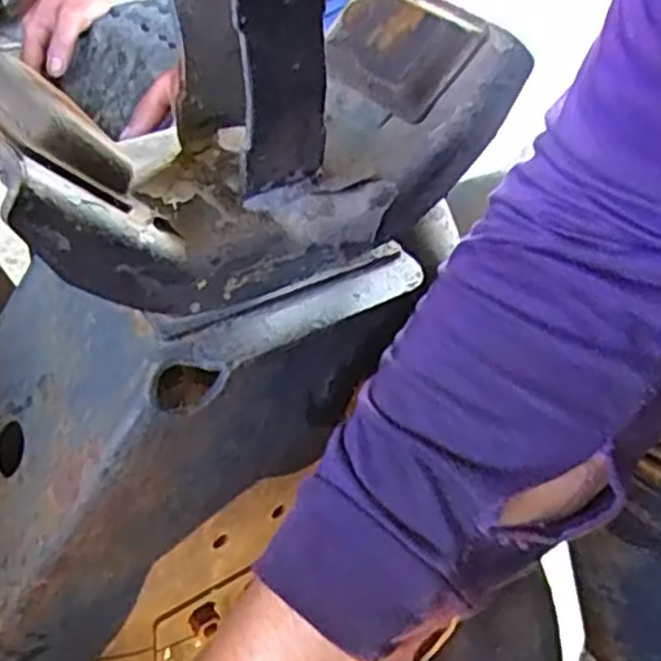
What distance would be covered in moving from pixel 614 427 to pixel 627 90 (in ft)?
0.403

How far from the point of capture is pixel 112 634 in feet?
1.163

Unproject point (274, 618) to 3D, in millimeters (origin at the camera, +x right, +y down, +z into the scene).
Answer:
(-21, 105, 288)

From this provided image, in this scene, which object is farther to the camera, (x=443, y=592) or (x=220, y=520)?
(x=220, y=520)

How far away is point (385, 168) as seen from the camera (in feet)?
1.033

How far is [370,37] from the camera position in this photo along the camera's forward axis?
1.052 feet

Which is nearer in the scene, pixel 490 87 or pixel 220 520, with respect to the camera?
pixel 490 87

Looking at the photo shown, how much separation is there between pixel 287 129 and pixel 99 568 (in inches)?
7.58

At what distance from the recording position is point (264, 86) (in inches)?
10.29

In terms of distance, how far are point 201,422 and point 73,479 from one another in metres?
0.054

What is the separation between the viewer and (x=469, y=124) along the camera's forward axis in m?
0.317

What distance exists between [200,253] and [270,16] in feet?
0.265

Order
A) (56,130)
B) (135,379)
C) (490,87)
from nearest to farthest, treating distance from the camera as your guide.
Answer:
(56,130) < (135,379) < (490,87)

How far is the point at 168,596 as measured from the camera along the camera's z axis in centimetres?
36.8

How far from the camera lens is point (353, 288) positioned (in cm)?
32.2

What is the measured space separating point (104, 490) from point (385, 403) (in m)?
0.115

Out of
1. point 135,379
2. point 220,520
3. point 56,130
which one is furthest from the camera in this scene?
point 220,520

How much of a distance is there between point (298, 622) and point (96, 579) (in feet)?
0.304

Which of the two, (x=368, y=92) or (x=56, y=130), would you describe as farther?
(x=368, y=92)

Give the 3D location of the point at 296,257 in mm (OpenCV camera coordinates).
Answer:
(-13, -27, 293)

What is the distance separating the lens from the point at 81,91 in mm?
728

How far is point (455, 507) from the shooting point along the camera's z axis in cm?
29.3

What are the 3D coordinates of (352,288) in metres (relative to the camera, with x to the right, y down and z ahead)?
(0.009, -0.017, 0.322)
